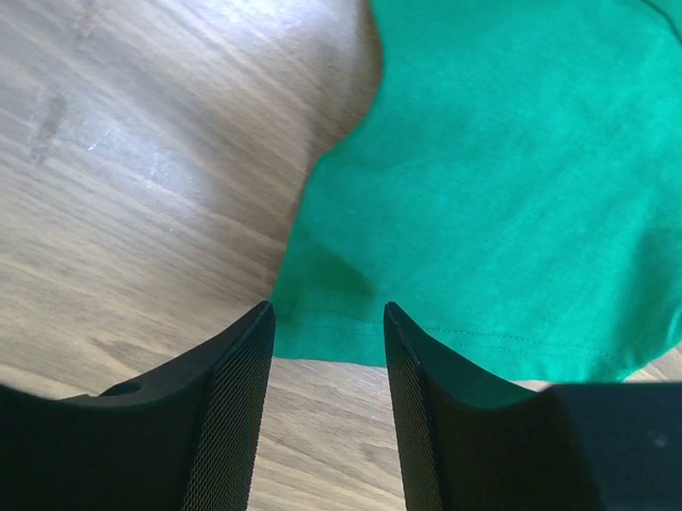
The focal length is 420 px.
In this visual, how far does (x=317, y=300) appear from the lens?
0.157m

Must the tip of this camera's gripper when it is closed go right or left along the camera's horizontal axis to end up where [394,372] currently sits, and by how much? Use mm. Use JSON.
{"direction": "right", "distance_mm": 21}

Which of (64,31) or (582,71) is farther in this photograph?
(582,71)

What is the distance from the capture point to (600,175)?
15.3 cm

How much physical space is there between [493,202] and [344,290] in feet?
0.207

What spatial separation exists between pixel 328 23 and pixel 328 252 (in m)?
0.073

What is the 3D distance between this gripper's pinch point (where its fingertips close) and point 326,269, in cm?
1.6

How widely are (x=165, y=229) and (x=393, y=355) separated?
0.085 m

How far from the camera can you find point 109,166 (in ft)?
0.421

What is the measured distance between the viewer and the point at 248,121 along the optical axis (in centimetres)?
12.9

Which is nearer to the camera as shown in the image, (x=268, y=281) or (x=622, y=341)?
(x=268, y=281)

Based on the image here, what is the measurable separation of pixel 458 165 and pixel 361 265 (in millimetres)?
49

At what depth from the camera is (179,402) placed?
6.8 centimetres

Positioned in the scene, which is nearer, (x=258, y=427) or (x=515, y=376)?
(x=258, y=427)

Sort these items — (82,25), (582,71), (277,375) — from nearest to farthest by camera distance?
1. (82,25)
2. (582,71)
3. (277,375)

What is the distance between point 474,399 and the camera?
0.067 meters

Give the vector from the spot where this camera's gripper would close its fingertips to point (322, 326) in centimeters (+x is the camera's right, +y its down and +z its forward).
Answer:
(-0.2, 0.7, 1.2)

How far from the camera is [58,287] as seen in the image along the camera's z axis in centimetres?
14.1

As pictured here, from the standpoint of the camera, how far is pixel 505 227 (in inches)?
6.13

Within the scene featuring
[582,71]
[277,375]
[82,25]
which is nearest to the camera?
[82,25]

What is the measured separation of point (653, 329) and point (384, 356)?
118 mm

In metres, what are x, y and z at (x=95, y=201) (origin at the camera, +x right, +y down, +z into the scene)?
(-0.079, -0.019, 0.132)

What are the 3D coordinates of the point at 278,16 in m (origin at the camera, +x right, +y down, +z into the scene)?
(-0.019, -0.070, 0.119)

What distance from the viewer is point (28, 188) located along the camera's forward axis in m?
0.127

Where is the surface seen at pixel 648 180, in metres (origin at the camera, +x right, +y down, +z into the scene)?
(0.116, -0.030, 0.157)

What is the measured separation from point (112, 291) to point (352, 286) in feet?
0.278

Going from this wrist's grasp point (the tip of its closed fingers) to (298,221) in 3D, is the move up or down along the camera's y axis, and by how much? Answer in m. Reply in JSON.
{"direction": "up", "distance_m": 0.032}
